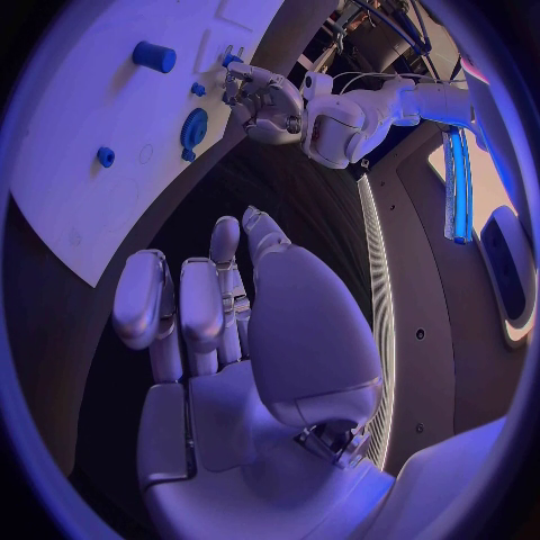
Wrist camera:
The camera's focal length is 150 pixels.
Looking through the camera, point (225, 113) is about 0.27 m away.
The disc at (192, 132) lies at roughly 0.19 m from the camera.
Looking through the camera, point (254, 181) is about 0.85 m away.
